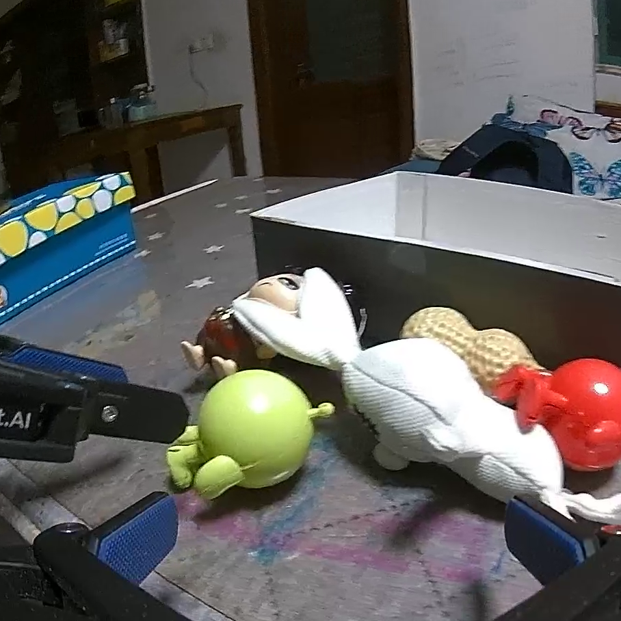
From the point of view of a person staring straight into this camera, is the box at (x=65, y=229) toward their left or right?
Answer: Right.
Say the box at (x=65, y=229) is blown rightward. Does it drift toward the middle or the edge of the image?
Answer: The middle.
